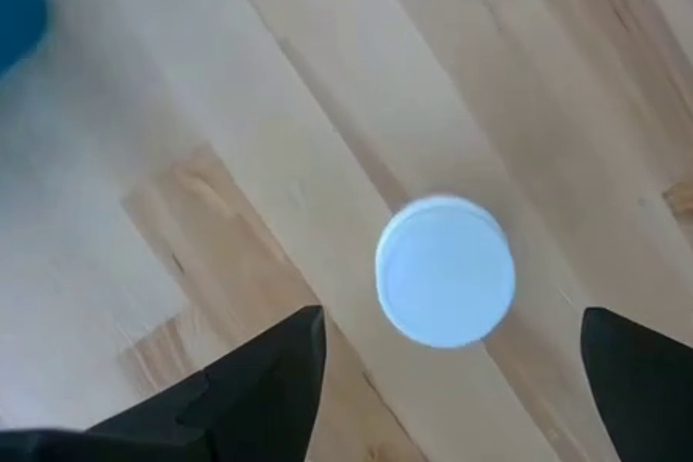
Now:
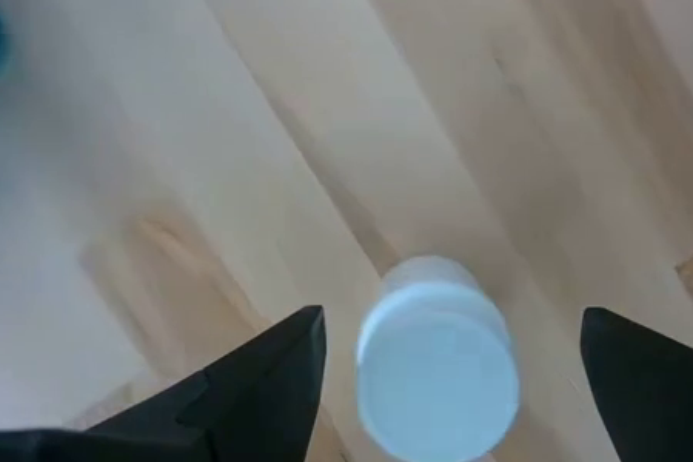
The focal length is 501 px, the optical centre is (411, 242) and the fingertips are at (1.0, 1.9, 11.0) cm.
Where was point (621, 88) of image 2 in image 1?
[606, 28]
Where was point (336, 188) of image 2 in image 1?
[350, 132]
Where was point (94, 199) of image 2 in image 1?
[133, 150]
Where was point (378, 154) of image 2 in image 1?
[386, 99]
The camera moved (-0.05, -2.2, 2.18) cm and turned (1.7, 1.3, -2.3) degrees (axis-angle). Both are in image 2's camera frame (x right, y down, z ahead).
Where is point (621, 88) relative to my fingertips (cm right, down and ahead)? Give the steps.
Same point in image 1: (606, 28)
Lens distortion: small
Without the rotation = (606, 28) rotated by (-1.7, -1.3, 2.3) degrees = (599, 55)
Parallax in y = 55 - 88 = -33 px
Pixels from centre = 55 - 242 = -187 px
Depth = (focal length * move down - pixels from centre * move ahead) / parallax = (501 * (-2.2) - (-187) * 2.18) / (-33) = (-1102.2 - (-407.66)) / (-33) = -694.54 / (-33) = 21.0 cm
Right of the camera = (x - centre x) * depth / focal length = (621 - 411) * 21.0 / 501 = 8.8 cm
Down from the camera = (y - centre y) * depth / focal length = (88 - 242) * 21.0 / 501 = -6.5 cm
From the fingertips = (right, down, depth) - fingertips = (8.8, -6.5, 21.0) - (1.0, 1.9, 11.0) = (7.8, -8.4, 10.0) cm
Between the fingers? no
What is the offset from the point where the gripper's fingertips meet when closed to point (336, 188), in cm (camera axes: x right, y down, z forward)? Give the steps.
Same point in image 1: (350, 132)
Lens distortion: small
Without the rotation = (350, 132) rotated by (-1.7, -1.3, 2.3) degrees = (343, 145)
Parallax in y = 145 - 188 = -43 px
Pixels from centre = 145 - 242 = -97 px
Depth = (focal length * move down - pixels from centre * move ahead) / parallax = (501 * (-2.2) - (-97) * 2.18) / (-43) = (-1102.2 - (-211.46)) / (-43) = -890.74 / (-43) = 20.7 cm
Right of the camera = (x - centre x) * depth / focal length = (336 - 411) * 20.7 / 501 = -3.1 cm
Down from the camera = (y - centre y) * depth / focal length = (188 - 242) * 20.7 / 501 = -2.2 cm
From the fingertips = (right, down, depth) - fingertips = (-3.1, -2.2, 20.7) - (1.0, 1.9, 11.0) = (-4.1, -4.1, 9.7) cm
Between the fingers? no
